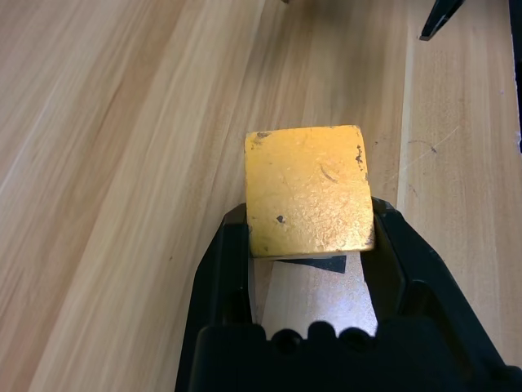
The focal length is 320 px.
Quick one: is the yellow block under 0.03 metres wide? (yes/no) No
